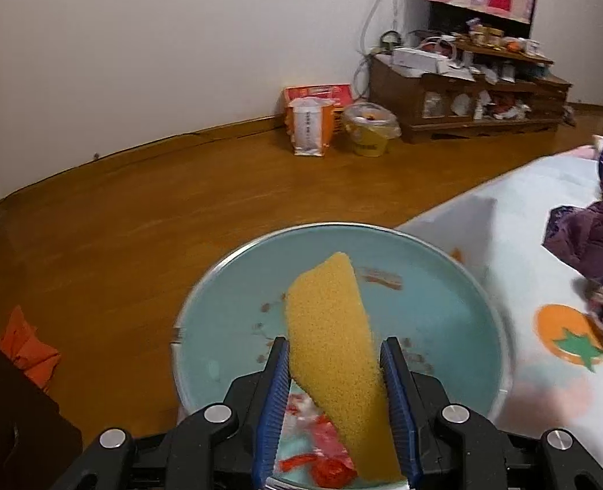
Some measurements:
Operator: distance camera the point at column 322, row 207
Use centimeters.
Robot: 137.6
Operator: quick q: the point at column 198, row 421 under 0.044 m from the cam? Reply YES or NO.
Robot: NO
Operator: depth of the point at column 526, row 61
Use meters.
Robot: 1.738
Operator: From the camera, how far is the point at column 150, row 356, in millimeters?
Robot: 903
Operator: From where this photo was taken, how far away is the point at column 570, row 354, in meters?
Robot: 0.171
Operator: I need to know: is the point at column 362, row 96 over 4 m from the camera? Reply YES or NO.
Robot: NO
